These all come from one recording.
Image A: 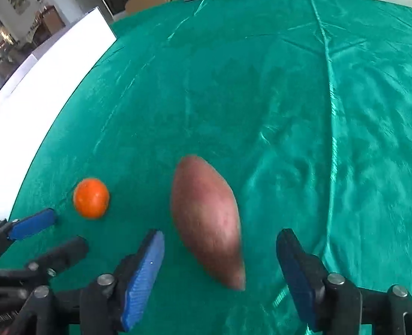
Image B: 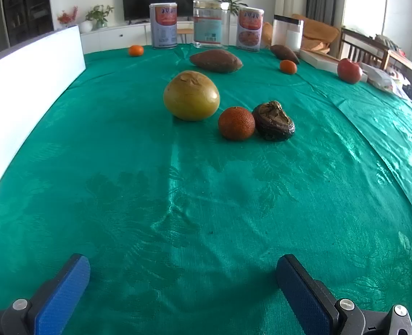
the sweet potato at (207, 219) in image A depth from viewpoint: 11.3 centimeters
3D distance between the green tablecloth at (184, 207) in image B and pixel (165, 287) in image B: 5.1 centimeters
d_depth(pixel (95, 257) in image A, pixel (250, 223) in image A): 2.3 centimeters
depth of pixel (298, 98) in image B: 28.4 centimeters
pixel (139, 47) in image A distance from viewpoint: 35.4 centimeters
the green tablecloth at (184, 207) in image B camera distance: 13.3 centimeters
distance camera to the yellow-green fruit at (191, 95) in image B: 18.1 centimeters
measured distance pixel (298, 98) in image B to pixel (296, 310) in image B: 27.4 centimeters
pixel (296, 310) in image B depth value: 7.6 centimeters
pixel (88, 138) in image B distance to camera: 18.3 centimeters
